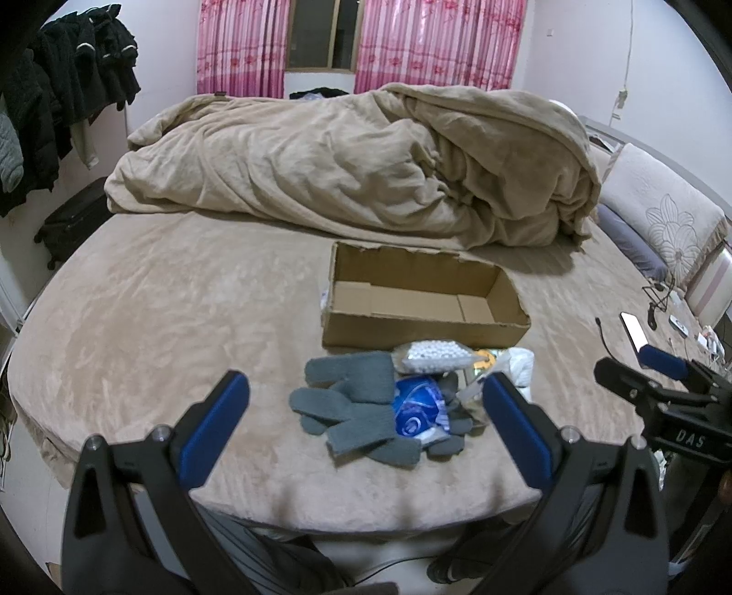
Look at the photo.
Question: What is the distance between the camera and the spot at pixel (460, 224)?
Answer: Somewhere near 52.6 centimeters.

Question: What is the distance between the camera and the spot at pixel (250, 252)?
Answer: Somewhere near 44.4 centimeters.

Question: What is the distance between the camera and the spot at pixel (160, 419)?
Answer: Somewhere near 22.0 centimeters.

Question: What is the distance between the camera and the spot at pixel (255, 304)?
Answer: Somewhere near 35.9 centimeters.

Question: What is the distance between the camera and the spot at pixel (177, 148)?
Answer: Somewhere near 45.7 centimeters.

